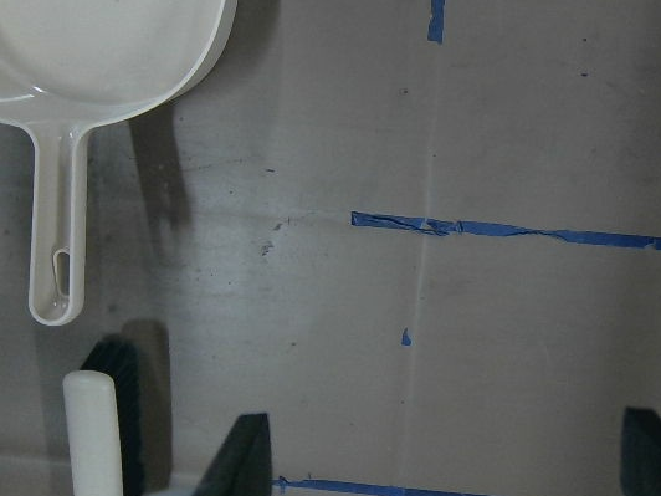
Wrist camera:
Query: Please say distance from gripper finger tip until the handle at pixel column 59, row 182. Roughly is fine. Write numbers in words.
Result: Thirteen inches
